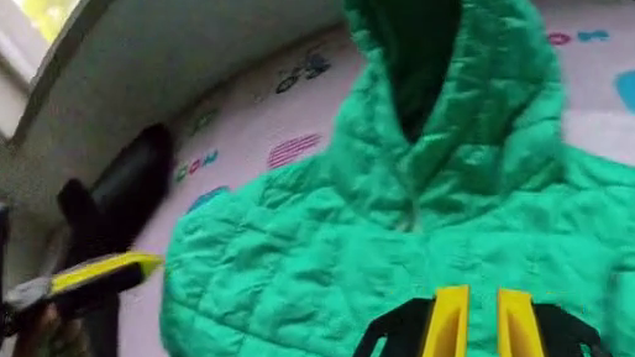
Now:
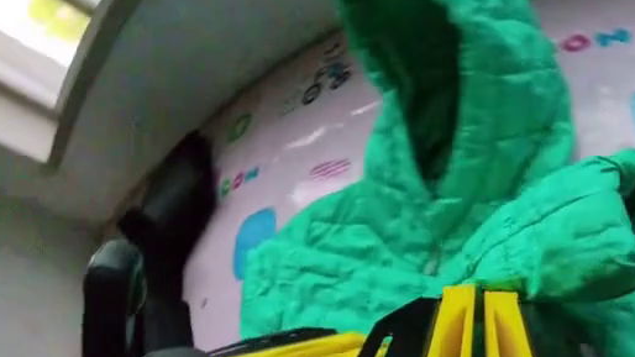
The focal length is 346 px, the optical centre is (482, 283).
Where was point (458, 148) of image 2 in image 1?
[450, 80]
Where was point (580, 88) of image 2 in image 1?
[564, 71]
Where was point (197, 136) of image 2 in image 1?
[160, 128]
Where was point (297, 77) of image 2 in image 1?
[272, 73]
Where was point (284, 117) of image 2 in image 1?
[254, 106]
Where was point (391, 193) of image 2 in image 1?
[363, 148]
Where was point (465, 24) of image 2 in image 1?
out of view
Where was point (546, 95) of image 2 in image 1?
[540, 52]
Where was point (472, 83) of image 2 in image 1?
[471, 15]
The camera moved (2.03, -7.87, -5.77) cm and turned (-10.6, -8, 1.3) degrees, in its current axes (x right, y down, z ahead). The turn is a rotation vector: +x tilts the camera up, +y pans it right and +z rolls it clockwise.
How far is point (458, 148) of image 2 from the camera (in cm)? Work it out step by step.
Same point in image 1: (450, 80)
Lens distortion: too large to triangulate
Depth by eye ≈ 24.5 cm
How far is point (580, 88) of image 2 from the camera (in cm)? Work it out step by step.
Same point in image 1: (564, 71)
Lens distortion: too large to triangulate
Depth by eye ≈ 31.8 cm
